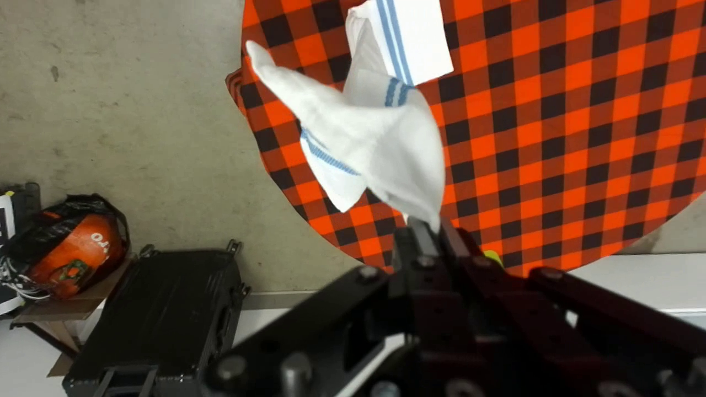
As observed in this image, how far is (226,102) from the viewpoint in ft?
4.61

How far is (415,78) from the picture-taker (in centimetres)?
64.0

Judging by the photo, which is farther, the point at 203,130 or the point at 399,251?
the point at 203,130

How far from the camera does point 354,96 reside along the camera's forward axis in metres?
0.18

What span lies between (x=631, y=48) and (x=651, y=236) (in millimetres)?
1339

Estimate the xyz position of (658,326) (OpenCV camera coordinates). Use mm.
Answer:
(75, 31, 100)

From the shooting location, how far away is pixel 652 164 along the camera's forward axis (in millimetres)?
732

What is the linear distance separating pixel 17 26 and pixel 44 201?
663 millimetres

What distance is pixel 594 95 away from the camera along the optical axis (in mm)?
664

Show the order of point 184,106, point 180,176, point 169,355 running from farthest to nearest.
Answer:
point 180,176, point 184,106, point 169,355

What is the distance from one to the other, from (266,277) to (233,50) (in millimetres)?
954

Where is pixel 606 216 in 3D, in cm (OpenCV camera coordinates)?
(49.2, 3.3, 78.7)

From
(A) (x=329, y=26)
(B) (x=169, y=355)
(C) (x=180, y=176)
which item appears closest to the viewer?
(A) (x=329, y=26)

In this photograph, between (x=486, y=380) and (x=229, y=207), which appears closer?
(x=486, y=380)

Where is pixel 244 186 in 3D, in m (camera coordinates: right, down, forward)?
(-0.425, -0.052, 1.574)

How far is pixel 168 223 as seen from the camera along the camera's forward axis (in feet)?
5.43

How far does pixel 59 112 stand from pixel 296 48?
1228 millimetres

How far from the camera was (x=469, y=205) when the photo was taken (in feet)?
2.52

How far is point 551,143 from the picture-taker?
2.315ft

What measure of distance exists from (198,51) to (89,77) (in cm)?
38.8

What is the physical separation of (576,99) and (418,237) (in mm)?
645

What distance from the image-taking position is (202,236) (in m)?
1.69
